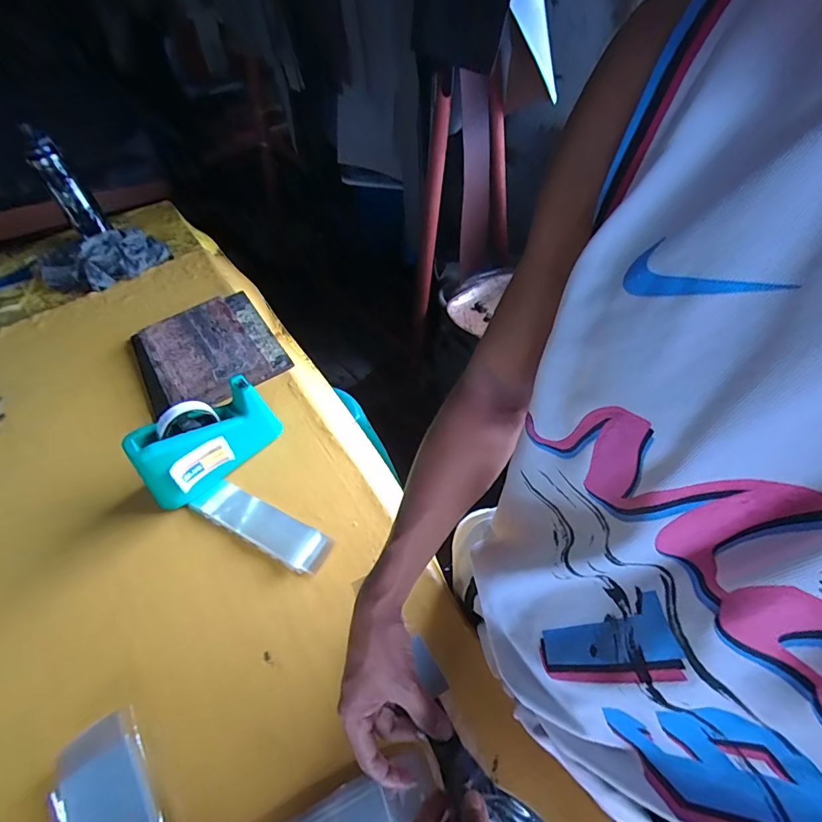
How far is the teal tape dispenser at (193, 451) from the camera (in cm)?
66.6
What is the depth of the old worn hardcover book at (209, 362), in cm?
87.9
